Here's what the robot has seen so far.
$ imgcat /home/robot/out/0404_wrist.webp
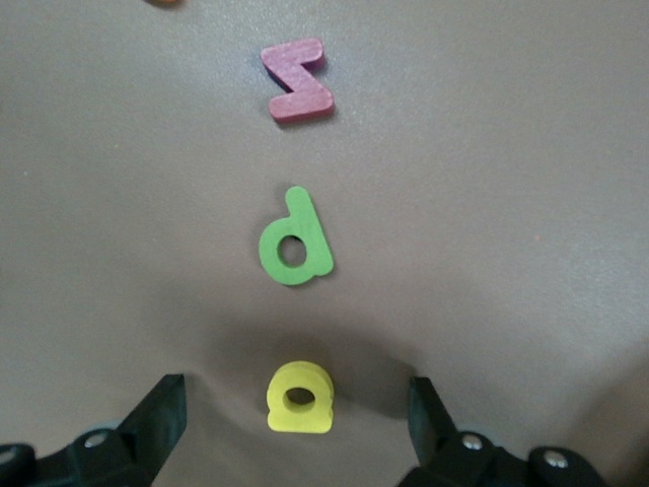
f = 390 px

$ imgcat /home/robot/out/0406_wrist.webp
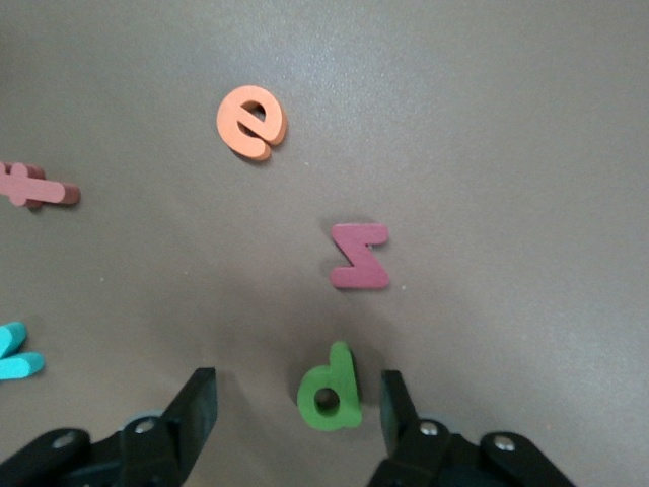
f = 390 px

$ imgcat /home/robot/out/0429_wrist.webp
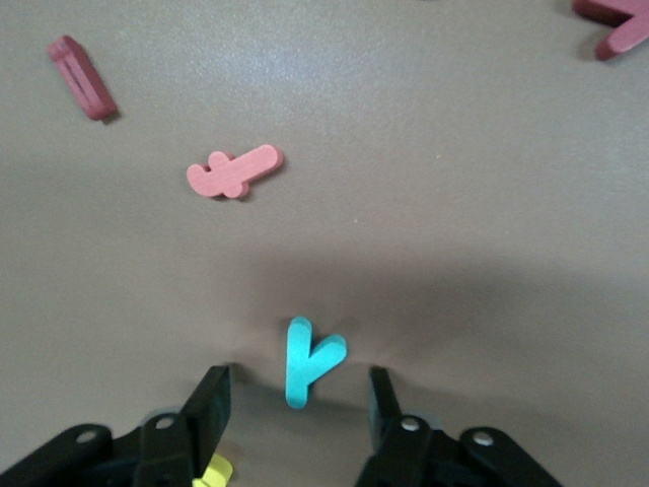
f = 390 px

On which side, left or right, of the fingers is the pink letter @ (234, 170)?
left
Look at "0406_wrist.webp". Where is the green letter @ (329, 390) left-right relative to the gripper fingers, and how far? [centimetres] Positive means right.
1.2
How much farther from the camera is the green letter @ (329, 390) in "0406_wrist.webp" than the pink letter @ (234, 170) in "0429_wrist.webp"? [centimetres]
2.2
